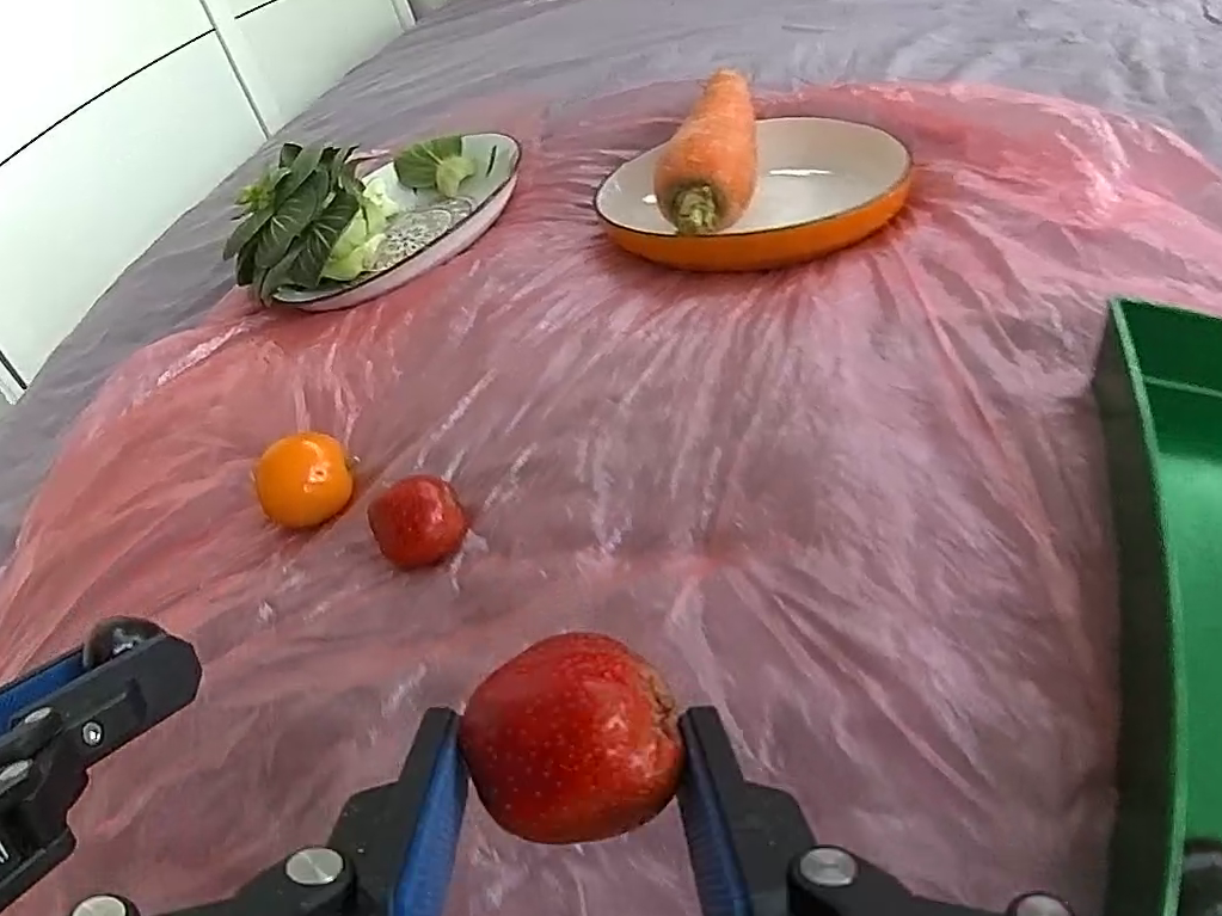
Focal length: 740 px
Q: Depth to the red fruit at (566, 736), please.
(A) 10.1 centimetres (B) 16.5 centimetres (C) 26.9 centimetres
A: A
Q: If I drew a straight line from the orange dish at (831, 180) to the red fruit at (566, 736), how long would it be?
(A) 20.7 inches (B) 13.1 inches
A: B
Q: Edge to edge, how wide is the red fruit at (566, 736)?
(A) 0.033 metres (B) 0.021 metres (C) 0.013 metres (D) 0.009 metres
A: A
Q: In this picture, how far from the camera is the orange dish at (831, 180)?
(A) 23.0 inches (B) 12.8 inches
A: B
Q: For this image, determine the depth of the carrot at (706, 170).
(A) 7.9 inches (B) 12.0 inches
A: B
